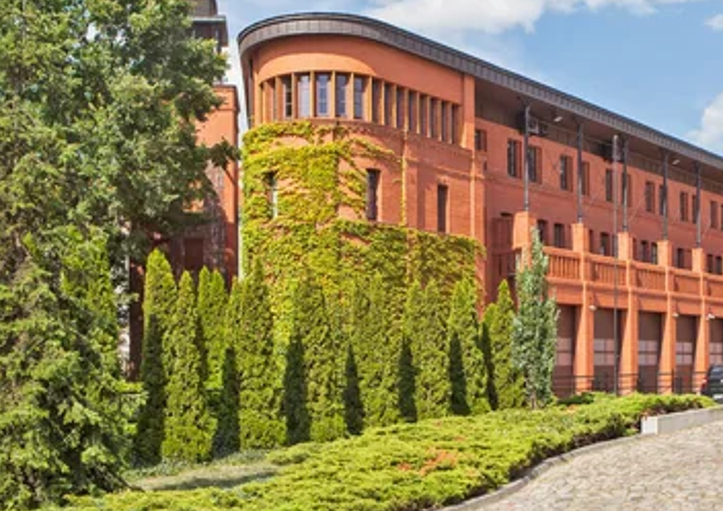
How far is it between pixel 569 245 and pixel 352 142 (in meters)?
14.8

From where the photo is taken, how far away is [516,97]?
133ft

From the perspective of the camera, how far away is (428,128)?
3601 cm

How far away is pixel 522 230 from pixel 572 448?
1781cm

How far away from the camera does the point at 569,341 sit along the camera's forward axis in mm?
41200

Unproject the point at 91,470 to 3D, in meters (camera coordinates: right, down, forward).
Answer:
(-3.41, 2.73, 14.26)

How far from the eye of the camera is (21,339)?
13611 mm

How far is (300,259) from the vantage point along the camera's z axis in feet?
106

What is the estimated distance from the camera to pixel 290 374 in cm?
2580

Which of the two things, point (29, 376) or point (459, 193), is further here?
point (459, 193)

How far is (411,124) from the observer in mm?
35400

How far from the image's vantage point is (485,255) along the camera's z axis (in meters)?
38.1

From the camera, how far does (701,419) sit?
2799 centimetres

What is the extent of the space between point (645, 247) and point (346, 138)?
76.0 ft

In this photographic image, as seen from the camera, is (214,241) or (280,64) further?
(214,241)

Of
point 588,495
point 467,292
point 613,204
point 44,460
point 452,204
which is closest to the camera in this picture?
point 44,460

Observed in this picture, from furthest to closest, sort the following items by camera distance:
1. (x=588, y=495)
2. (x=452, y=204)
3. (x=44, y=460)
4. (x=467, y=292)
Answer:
1. (x=452, y=204)
2. (x=467, y=292)
3. (x=588, y=495)
4. (x=44, y=460)

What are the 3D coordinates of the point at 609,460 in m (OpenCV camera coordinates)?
(4.64, 3.86, 20.30)

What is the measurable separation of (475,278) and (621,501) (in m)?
21.8

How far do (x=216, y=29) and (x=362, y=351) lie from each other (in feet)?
93.8

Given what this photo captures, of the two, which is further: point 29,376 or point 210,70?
point 210,70

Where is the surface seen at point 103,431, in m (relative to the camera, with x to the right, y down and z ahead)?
(-3.25, 2.23, 14.20)

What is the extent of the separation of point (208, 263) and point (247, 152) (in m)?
7.30
